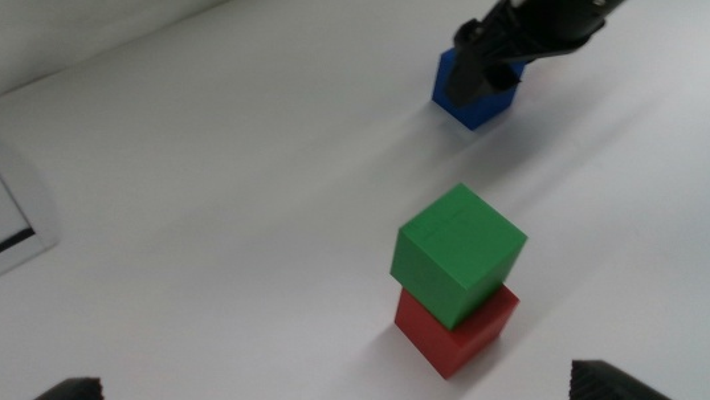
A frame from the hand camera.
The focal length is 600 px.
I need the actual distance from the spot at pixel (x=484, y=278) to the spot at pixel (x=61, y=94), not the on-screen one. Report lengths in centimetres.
~38.3 centimetres
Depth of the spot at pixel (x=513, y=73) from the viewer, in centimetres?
~41.4 centimetres
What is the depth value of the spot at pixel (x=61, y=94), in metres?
~0.485 metres
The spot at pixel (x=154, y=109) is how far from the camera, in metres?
~0.476 metres
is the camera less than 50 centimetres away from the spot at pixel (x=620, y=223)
yes
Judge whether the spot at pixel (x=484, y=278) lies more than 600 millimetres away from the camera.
no
